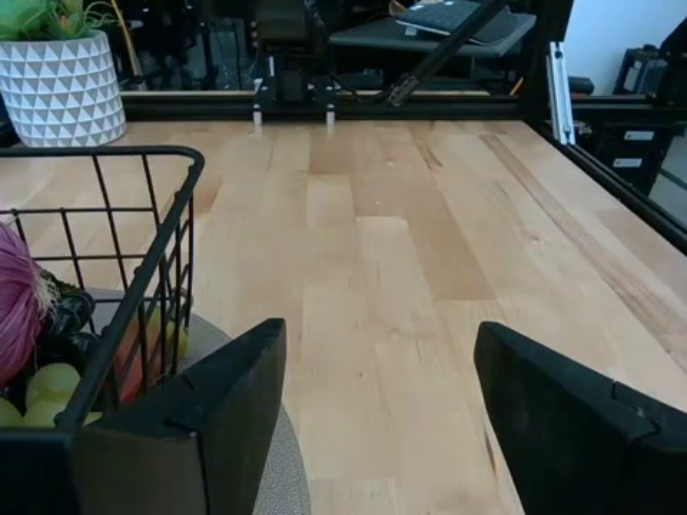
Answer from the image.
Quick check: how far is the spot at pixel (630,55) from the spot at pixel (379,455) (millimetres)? roughly 4084 millimetres
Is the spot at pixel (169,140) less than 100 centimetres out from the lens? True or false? true
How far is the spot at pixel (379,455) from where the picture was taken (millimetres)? roughly 232 millimetres
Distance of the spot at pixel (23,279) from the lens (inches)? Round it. roughly 7 inches
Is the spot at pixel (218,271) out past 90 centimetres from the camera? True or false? false
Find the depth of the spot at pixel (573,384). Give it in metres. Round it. roughly 0.07 metres
